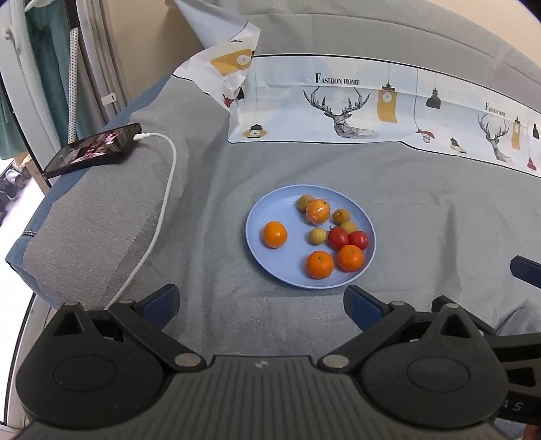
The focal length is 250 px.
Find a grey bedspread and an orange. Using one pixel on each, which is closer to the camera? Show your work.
Grey bedspread: at (422, 210), depth ≈ 41.4 cm
Orange: at (275, 234), depth ≈ 35.1 cm
Depths: 35.1 < 41.4
Closer to the camera: orange
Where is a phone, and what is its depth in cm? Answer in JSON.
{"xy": [93, 149], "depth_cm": 26.0}
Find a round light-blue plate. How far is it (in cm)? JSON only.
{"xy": [260, 216], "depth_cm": 39.5}
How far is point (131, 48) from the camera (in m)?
0.669
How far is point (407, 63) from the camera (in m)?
0.513
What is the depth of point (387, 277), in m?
0.331
